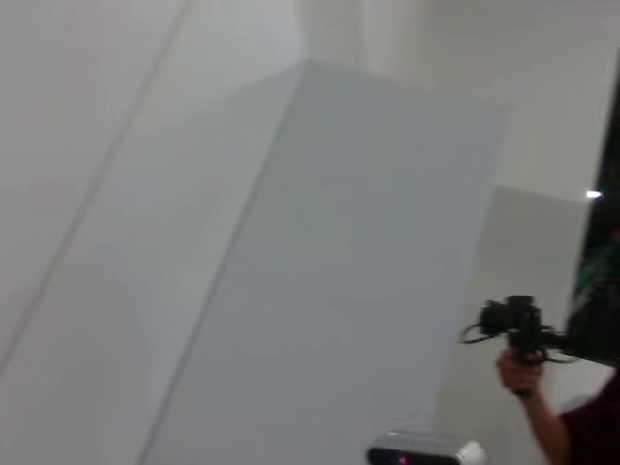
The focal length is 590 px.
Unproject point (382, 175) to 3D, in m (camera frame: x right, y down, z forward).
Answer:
(0.138, -0.106, 1.040)

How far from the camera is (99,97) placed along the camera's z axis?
0.596 m

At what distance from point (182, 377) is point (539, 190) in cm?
162.6

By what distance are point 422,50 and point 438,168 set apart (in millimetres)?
1550

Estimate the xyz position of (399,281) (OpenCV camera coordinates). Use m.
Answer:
(0.157, 0.075, 0.964)

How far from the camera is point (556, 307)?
1.960 meters

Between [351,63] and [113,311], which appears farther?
[351,63]

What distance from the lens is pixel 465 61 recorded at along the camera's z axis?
238.6 cm

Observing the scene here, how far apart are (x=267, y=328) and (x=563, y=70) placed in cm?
189.8

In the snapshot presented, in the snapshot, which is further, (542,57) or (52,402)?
(542,57)

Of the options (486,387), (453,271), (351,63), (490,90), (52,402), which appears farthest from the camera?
(490,90)

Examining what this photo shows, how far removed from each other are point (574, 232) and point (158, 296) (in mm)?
1674

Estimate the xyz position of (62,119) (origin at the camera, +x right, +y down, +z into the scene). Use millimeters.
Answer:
(-224, -108, 553)

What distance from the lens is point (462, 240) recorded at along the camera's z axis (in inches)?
38.77

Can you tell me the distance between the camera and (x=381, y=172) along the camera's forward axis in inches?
41.06

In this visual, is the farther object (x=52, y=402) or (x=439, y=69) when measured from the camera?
(x=439, y=69)

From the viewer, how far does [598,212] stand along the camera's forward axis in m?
5.606

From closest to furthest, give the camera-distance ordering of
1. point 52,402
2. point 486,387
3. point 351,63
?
1. point 52,402
2. point 351,63
3. point 486,387

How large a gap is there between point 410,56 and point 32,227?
2.026 meters

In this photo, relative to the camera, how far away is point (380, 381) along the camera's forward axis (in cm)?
90.6

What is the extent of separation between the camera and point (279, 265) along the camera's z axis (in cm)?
98.9

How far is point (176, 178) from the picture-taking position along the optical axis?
0.783 meters

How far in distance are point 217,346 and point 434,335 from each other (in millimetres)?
343
